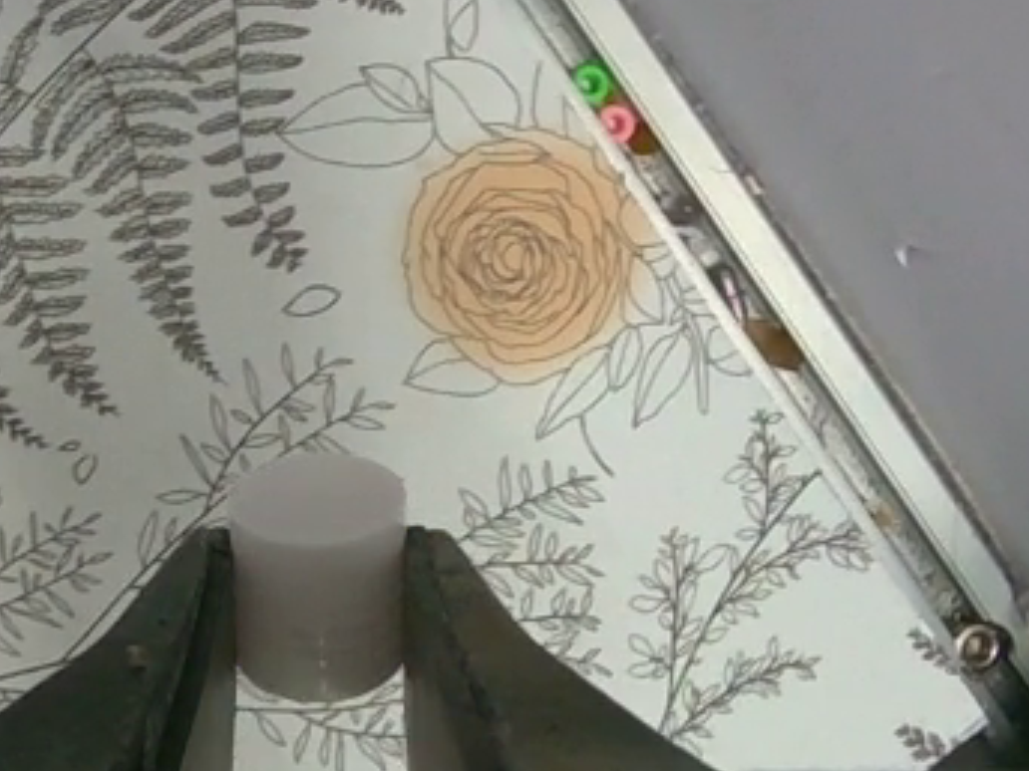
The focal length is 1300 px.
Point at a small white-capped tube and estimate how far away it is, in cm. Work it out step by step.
Position in the image: (318, 503)
Edge pixels: (317, 455), (317, 700)
Size in pixels = 700 - 455 = 245 px
Actual size ~ 2.7 cm
Distance from the camera = focal length * actual size / size in pixels = 1300 * 2.7 / 245 = 14.3 cm
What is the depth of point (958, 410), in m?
0.267
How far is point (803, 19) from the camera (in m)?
0.225
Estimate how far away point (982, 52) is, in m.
0.193
